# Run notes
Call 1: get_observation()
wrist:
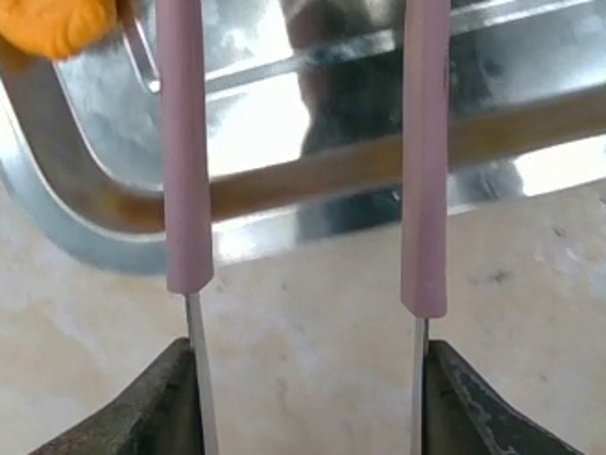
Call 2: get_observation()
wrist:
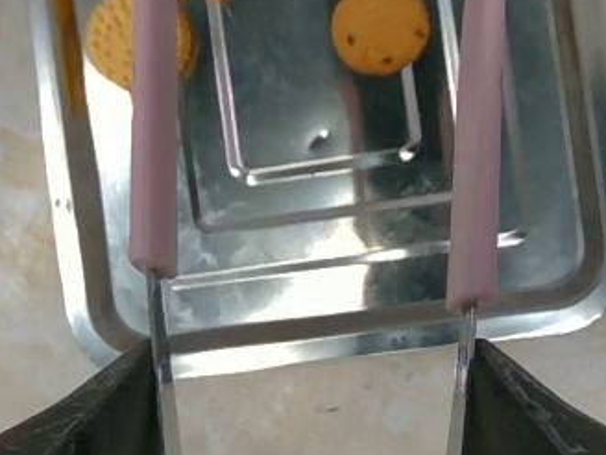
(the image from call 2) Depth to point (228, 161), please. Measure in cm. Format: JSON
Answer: {"answer_cm": 38.0}
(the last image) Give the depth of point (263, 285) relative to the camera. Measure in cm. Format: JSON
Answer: {"answer_cm": 37.6}
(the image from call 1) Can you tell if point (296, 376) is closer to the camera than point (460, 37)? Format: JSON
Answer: {"answer": false}
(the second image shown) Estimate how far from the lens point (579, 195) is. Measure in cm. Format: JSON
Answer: {"answer_cm": 35.3}
